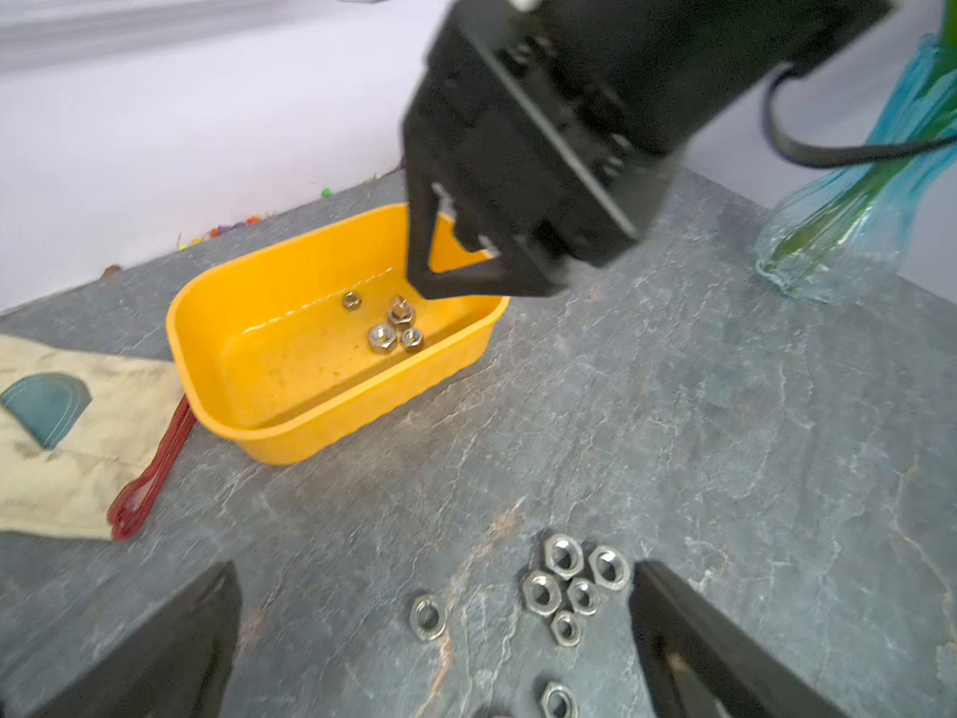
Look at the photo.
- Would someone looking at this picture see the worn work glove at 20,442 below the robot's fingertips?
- No.
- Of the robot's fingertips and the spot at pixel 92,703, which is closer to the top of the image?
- The robot's fingertips are nearer the top of the image than the spot at pixel 92,703.
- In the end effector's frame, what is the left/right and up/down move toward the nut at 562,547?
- The sideways and vertical offset from the gripper's axis to the nut at 562,547 is 3.4 inches right and 5.5 inches down.
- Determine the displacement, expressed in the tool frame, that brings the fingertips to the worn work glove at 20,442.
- The gripper should go 11.4 inches left, 3.6 inches down and 6.5 inches forward.
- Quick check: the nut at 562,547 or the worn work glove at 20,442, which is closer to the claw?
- The nut — that one's closer.
